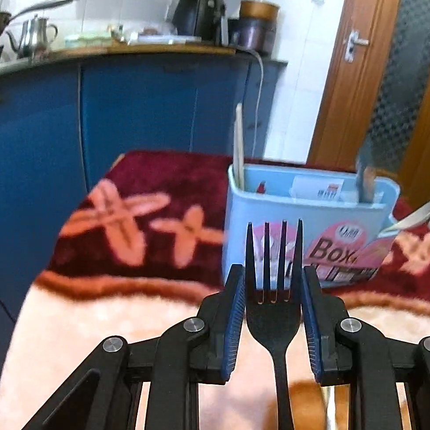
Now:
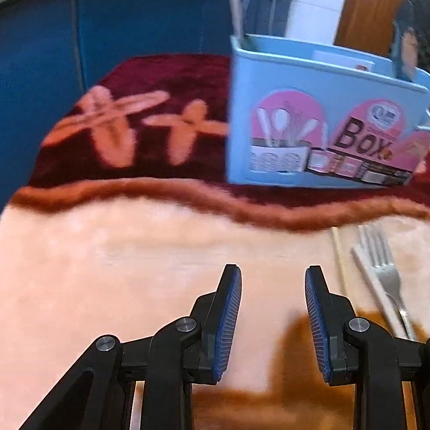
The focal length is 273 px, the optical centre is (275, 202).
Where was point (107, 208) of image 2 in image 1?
[128, 303]
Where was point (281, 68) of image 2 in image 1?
[267, 206]
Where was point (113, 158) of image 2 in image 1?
[126, 257]
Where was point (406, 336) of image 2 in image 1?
hidden
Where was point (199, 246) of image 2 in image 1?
hidden
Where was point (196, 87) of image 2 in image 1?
[193, 191]
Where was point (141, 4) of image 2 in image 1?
[139, 90]
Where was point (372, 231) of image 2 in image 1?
hidden
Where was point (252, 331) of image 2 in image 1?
[249, 399]
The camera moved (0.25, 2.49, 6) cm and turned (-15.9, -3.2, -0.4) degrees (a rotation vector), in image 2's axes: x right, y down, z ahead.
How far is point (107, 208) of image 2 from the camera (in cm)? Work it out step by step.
Same point in image 1: (128, 303)
Lens distortion: too large to triangulate
Depth ~ 17.3 cm
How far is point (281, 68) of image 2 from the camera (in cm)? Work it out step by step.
Same point in image 1: (267, 206)
Lens distortion: too large to triangulate
Depth ~ 15.3 cm
